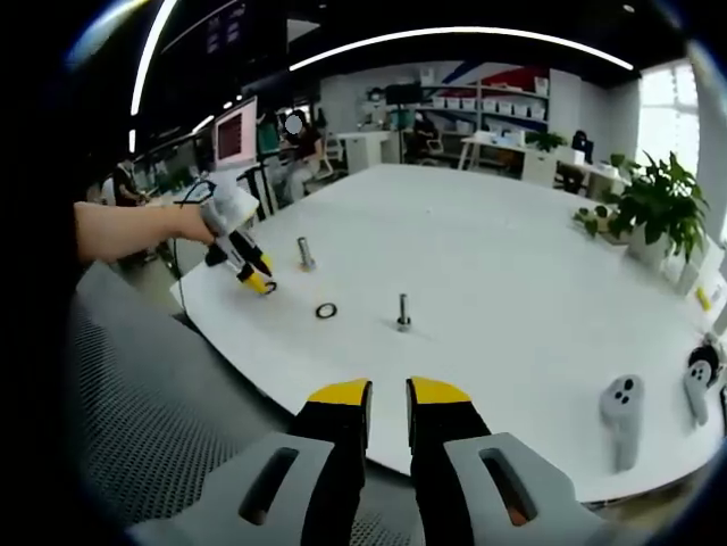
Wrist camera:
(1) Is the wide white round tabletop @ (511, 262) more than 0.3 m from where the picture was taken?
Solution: yes
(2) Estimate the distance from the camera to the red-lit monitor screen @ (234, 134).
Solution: ~0.665 m
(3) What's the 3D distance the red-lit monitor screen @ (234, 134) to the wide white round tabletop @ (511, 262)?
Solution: ~0.979 m
